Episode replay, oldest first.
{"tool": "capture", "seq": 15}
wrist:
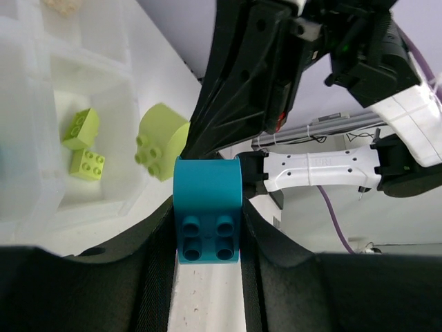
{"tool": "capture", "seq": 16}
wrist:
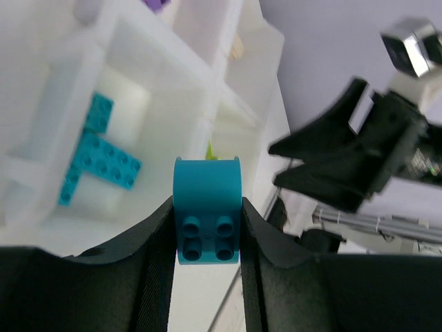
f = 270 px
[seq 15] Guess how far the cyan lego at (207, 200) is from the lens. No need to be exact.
That's 0.12m.

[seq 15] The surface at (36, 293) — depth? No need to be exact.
0.04m.

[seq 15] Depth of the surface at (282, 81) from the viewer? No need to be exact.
That's 0.20m.

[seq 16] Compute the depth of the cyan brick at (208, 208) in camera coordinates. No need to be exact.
About 0.12m.

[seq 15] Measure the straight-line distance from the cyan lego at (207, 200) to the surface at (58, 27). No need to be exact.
About 0.36m apart.

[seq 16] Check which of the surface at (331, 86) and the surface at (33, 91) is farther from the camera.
The surface at (331, 86), by depth.

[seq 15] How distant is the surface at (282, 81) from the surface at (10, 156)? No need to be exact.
Best guess: 0.25m.

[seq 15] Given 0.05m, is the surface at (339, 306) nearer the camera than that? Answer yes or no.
Yes.

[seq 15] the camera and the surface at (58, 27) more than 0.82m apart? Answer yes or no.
No.

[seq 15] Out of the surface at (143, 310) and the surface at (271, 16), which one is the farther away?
The surface at (271, 16) is more distant.

